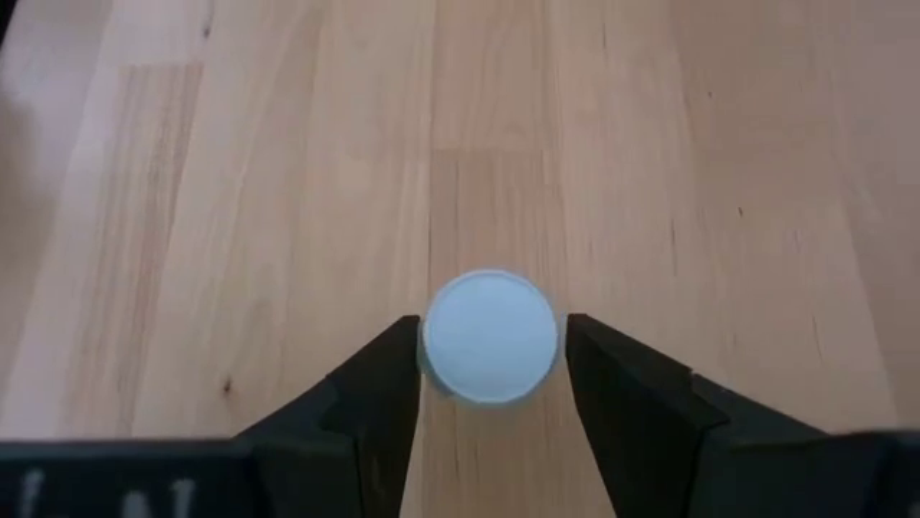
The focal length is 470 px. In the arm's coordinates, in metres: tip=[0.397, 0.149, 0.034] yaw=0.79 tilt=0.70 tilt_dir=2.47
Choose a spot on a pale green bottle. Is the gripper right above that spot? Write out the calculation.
Pale green bottle: at (489, 335)
Going straight down, the gripper lands at: (502, 338)
Offset right in the image ≈ -0.003 m
Offset up in the image ≈ -0.003 m
Image right, in the arm's axes = (cos(yaw), sin(yaw)) = (cos(0.79), sin(0.79)) = (0.704, 0.710)
Image up, in the arm's axes = (-sin(yaw), cos(yaw)) = (-0.710, 0.704)
Move = offset right × image right + offset up × image up = -0.003 × (0.704, 0.710) + (-0.003) × (-0.710, 0.704) = (0.000, -0.004) m
Target = tip + move = (0.397, 0.149) + (0.000, -0.004) = (0.397, 0.145) m
Length of the move = √(0.000² + (-0.004)²) = 0.004 m
Lined up (within 0.02 m)? 0.004 < 0.02, so yes
